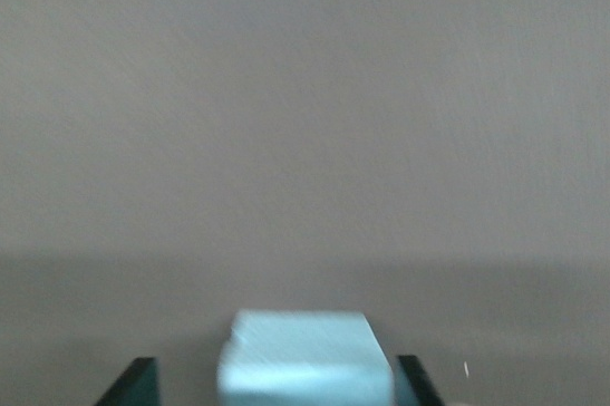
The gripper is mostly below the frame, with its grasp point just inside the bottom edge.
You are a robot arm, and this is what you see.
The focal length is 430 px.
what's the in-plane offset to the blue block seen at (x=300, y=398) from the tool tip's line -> right 0.008 metres, then down 0.002 metres
